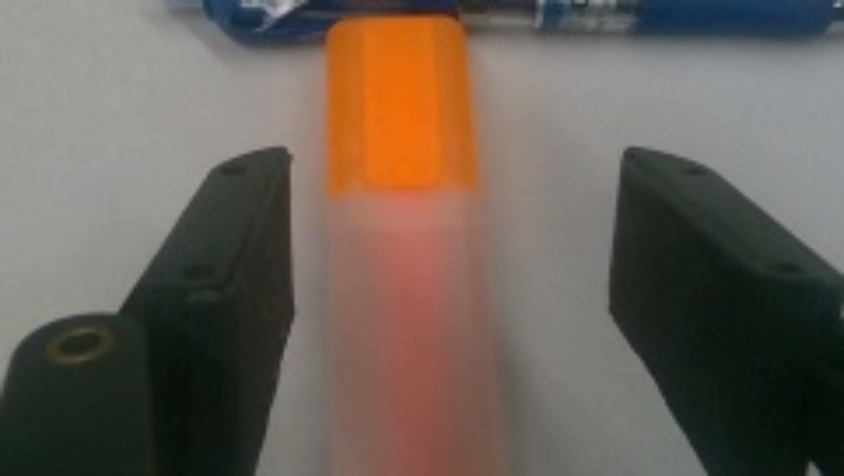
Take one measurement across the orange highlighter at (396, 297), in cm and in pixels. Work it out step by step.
Physical size ≈ 2.5 cm
Edges: (329, 299), (483, 296)
Size in pixels = √((483 − 329)² + (299 − 296)²) = 154 px
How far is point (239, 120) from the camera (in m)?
0.147
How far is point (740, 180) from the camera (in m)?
0.143
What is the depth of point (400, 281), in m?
0.121
